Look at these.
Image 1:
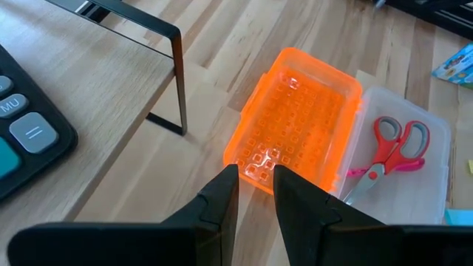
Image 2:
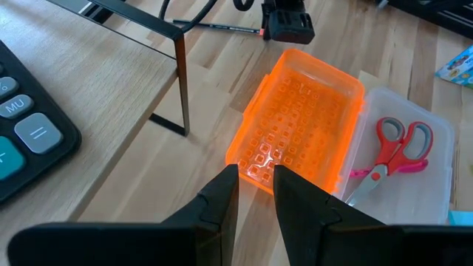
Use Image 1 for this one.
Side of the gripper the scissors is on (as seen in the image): right
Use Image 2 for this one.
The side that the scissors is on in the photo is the right.
